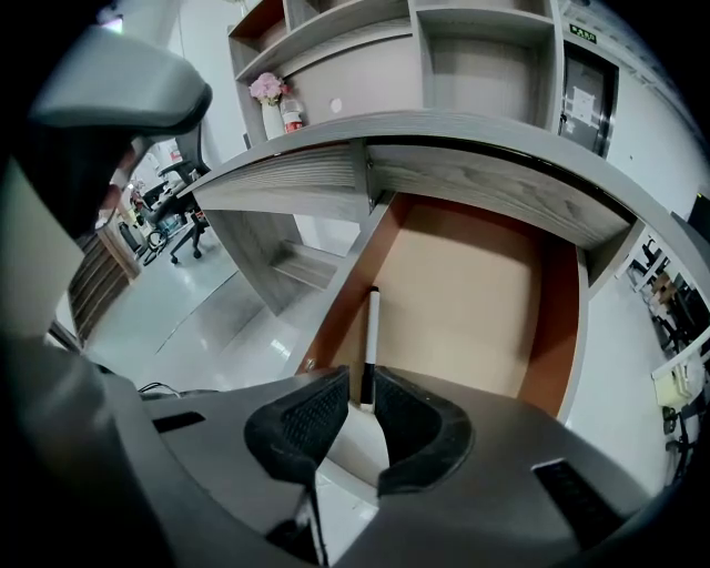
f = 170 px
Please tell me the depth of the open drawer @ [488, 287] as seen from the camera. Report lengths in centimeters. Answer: 13.2cm
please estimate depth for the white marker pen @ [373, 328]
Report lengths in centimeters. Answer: 13.8cm
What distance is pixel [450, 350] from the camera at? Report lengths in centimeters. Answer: 12.8cm
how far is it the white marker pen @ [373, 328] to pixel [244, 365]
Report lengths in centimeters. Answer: 97.6cm
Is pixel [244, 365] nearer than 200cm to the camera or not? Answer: yes
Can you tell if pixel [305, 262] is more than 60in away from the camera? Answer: no
